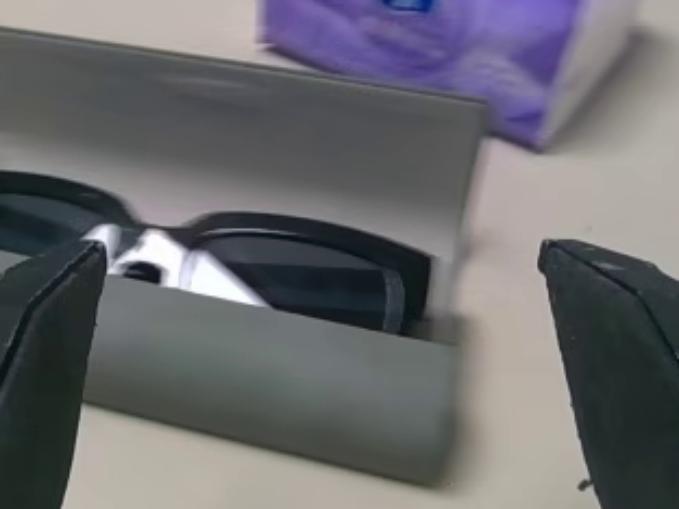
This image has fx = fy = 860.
Operator: Okay, the point at [314, 57] versus the point at [33, 144]: which one's closer to the camera?
1) the point at [314, 57] 2) the point at [33, 144]
Robot: 2
Operator: Camera-to-point at [364, 447] range?
1) 0.195 meters 2) 0.115 meters 3) 0.560 meters 4) 0.330 meters
Robot: 1
Operator: What's the distance from my viewpoint to the point at [379, 438]?
1) 0.193 meters 2) 0.325 meters
Robot: 1
Operator: Seen from the camera, which is farther off, the point at [645, 157] or the point at [118, 244]?
1) the point at [645, 157] 2) the point at [118, 244]
Robot: 1
Operator: Depth reading at the point at [610, 257]?
1) 0.315 meters 2) 0.117 meters 3) 0.192 meters 4) 0.517 meters
Robot: 2
